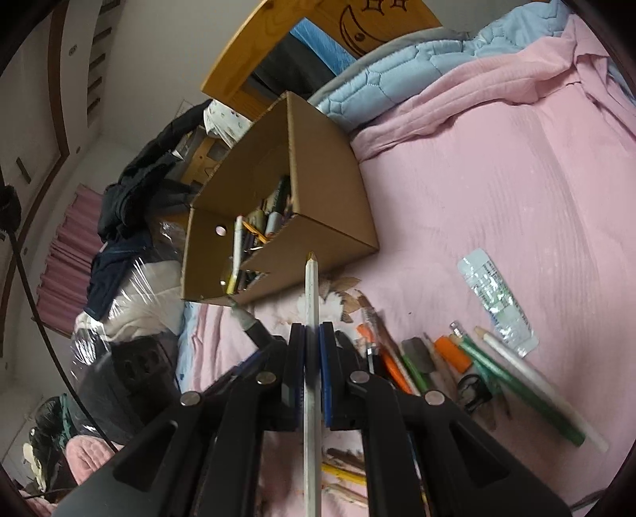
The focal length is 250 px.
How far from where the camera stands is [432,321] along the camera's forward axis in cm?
16.3

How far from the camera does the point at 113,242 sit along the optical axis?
0.56 meters

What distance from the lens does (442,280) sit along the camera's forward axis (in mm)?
166

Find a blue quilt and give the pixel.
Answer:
[417, 52]

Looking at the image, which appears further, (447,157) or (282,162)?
(282,162)

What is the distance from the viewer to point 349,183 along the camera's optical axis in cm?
23.5

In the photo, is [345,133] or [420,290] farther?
[345,133]

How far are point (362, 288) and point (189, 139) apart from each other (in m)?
0.92

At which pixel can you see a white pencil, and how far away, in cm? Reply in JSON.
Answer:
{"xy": [311, 302], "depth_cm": 13.4}

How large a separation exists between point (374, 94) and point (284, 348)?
0.26 m

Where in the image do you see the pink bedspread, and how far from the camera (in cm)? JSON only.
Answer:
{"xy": [477, 179], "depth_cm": 15.5}

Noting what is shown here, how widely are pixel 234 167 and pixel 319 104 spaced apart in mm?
157

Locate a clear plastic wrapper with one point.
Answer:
(495, 298)

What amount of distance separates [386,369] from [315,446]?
10.5 centimetres

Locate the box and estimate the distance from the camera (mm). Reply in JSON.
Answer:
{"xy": [330, 223], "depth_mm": 186}

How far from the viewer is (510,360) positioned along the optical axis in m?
0.11

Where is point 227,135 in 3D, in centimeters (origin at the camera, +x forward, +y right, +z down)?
(78.1, -31.2, -48.6)

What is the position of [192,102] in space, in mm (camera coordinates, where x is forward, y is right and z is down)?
(1846, -1204, -1650)

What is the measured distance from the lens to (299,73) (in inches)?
21.59

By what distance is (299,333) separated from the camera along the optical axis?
107 millimetres

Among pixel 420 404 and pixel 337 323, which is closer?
pixel 420 404

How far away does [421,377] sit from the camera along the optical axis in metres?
0.15
